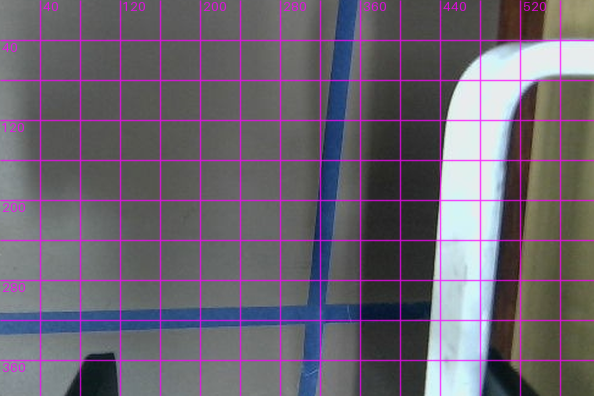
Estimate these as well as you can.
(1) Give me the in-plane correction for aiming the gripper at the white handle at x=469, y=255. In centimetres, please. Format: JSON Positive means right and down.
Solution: {"right_cm": 4.0, "down_cm": -3.9}
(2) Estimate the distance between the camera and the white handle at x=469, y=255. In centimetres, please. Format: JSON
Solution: {"answer_cm": 12.9}
